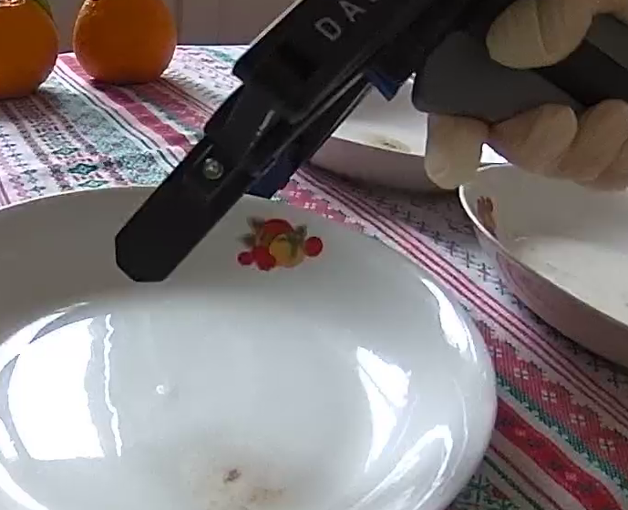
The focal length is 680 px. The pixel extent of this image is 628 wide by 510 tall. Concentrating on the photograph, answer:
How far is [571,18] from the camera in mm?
196

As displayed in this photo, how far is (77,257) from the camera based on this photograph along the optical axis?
225mm

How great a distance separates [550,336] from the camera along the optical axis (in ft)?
0.896

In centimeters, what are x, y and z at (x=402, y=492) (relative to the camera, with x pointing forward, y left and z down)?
(15.0, -2.2, 5.3)

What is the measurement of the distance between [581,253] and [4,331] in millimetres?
283

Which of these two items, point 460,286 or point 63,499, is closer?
point 63,499

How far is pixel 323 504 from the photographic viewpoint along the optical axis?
0.159 metres

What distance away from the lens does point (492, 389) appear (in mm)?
167

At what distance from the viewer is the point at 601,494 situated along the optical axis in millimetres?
192

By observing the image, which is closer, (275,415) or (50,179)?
(275,415)

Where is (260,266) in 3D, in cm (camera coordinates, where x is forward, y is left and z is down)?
(24.7, 2.0, 0.4)

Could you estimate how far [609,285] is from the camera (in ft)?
1.038

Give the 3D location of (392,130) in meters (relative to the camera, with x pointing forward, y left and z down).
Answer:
(0.484, -0.058, -0.090)

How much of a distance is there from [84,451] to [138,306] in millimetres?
68

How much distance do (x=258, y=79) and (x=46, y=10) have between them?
0.399m

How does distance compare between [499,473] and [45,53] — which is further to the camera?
[45,53]

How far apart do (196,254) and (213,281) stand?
1.5 cm

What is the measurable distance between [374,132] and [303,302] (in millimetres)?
264

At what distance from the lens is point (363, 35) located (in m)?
0.156

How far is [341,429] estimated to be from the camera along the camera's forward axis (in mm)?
184

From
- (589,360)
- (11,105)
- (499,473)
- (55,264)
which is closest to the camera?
(499,473)

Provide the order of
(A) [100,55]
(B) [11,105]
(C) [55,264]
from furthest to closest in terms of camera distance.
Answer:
(A) [100,55], (B) [11,105], (C) [55,264]

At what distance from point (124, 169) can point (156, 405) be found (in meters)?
0.207
